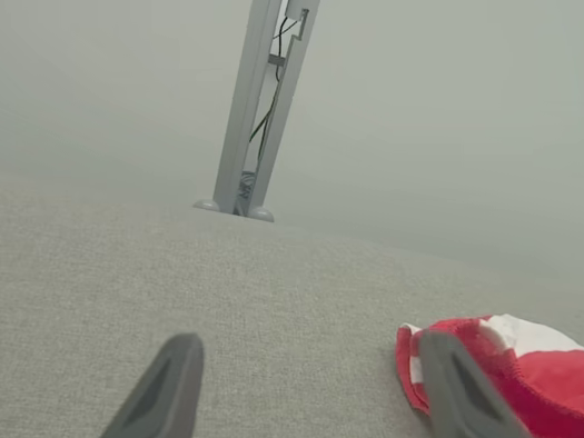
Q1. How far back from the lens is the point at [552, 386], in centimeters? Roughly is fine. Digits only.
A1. 29

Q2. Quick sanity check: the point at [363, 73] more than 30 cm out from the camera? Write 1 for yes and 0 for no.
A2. 1

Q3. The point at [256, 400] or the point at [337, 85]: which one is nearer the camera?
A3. point at [256, 400]

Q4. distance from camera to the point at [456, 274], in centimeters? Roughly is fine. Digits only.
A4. 48

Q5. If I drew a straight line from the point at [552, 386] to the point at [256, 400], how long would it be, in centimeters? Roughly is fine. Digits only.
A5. 16

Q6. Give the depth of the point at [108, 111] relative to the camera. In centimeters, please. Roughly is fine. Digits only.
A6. 69

